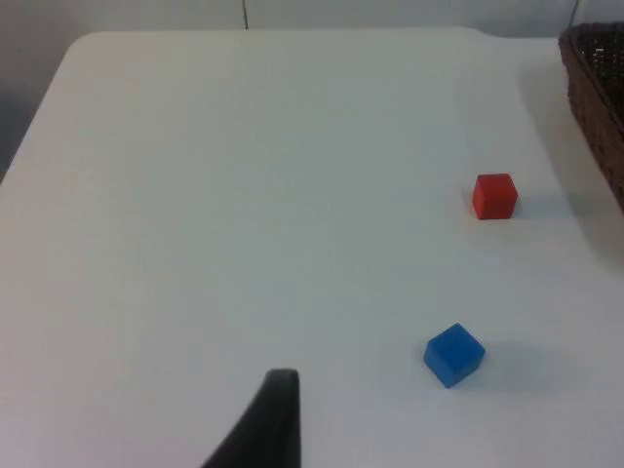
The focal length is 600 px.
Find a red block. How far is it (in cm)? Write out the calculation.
Position in the image: (494, 195)
Edges: (473, 196), (517, 196)
Apparent size = 517 - 473 = 44 px
Actual size ~ 3.7 cm
Depth = focal length * actual size / apparent size = 600 * 3.7 / 44 = 50.5 cm
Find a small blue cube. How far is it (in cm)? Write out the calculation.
Position in the image: (453, 355)
Edges: (433, 371), (473, 338)
Apparent size = sqrt((473 - 433)**2 + (371 - 338)**2) = 52 px
Actual size ~ 3.7 cm
Depth = focal length * actual size / apparent size = 600 * 3.7 / 52 = 42.7 cm
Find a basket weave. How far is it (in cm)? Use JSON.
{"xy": [592, 48], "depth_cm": 60.8}
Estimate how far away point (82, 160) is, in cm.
59.5
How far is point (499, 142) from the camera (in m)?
0.600
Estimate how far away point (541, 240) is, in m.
0.516
